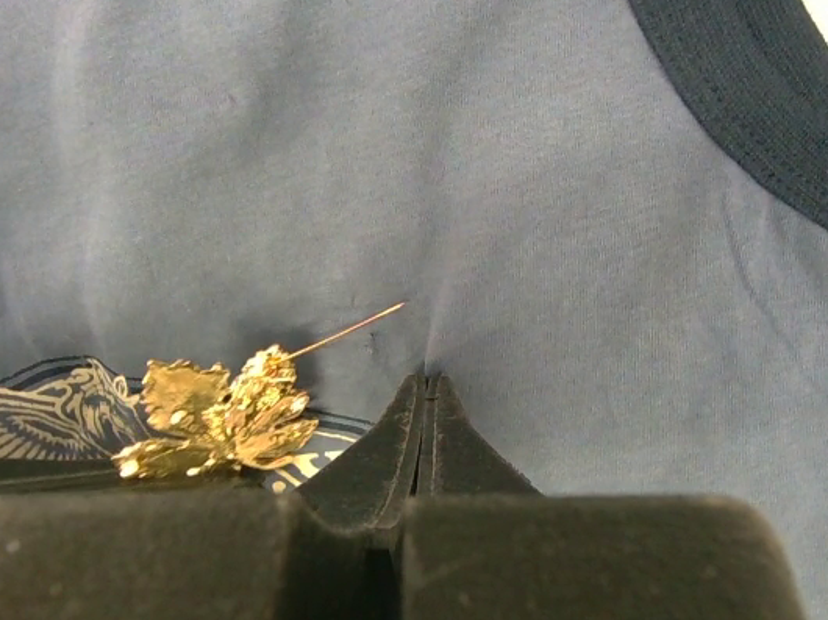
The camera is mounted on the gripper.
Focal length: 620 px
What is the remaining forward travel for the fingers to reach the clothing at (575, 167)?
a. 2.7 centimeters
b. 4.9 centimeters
a
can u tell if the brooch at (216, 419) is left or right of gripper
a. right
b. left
b
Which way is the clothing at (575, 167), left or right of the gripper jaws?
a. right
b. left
a
